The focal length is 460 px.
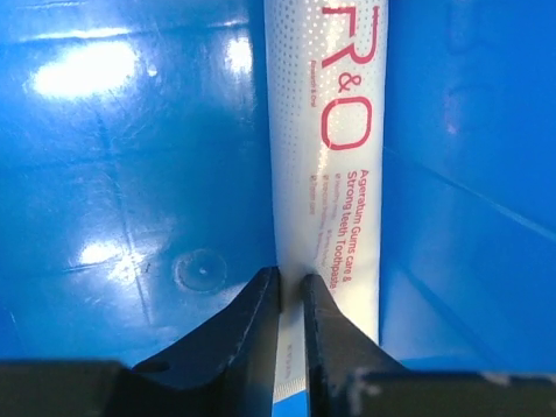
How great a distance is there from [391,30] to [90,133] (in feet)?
0.296

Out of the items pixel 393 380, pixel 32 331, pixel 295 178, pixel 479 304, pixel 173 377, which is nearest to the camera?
pixel 393 380

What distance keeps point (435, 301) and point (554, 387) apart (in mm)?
101

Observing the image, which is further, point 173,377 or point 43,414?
point 173,377

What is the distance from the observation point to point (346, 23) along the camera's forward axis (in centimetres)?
10.9

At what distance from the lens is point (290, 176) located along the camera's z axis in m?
0.126

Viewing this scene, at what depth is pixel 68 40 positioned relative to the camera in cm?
12.7

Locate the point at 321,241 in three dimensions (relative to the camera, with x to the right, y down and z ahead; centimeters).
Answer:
(1.3, 1.0, 13.2)

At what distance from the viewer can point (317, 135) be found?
119 millimetres

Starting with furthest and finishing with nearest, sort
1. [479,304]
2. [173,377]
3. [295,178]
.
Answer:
1. [295,178]
2. [479,304]
3. [173,377]

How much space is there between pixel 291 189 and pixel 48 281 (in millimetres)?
85

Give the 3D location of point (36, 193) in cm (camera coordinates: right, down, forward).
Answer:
(-7.1, -0.4, 13.9)

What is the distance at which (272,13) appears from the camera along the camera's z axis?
113mm

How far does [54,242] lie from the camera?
145 millimetres

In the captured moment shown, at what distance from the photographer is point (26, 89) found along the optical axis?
129mm

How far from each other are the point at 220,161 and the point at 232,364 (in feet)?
0.263

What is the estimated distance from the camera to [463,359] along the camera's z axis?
0.383 ft

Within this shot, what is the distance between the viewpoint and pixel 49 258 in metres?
0.146

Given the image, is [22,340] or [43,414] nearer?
[43,414]

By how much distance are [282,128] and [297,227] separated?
0.028 metres

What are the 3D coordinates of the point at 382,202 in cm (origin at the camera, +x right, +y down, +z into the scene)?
(3.5, -0.2, 15.3)

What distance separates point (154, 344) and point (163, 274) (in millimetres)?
28

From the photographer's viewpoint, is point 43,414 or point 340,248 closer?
point 43,414
